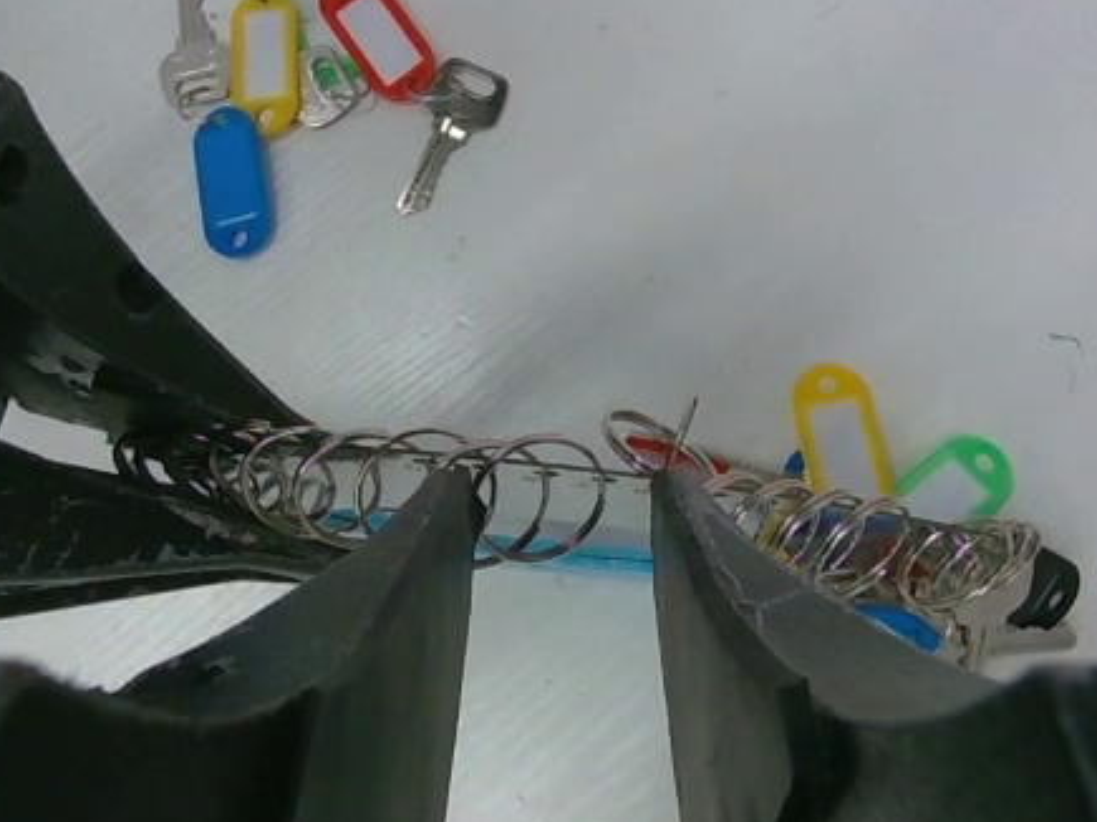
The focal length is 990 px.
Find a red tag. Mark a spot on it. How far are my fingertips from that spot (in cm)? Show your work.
Where the fingertips would meet: at (559, 488), depth ≈ 14.9 cm
Red tag: at (397, 59), depth ≈ 30.5 cm
Forward = object depth - fingertip depth = 30.5 - 14.9 = 15.6 cm
Right of the fingertips ≈ -5.2 cm
Down from the fingertips ≈ -11.5 cm
Total distance = √(forward² + right² + down²) = √(15.6² + (-5.2)² + (-11.5)²) = 20.1 cm
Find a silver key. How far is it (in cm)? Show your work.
Position in the image: (467, 94)
Edges: (408, 213), (481, 69)
Apparent span = √((481 - 408)² + (213 - 69)²) = 161 px
True span ≈ 5.1 cm
Distance = focal length · true span / apparent span = 990 · 5.1 / 161 = 31.4 cm
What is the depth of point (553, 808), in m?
0.267
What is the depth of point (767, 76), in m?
0.302
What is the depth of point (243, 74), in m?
0.309
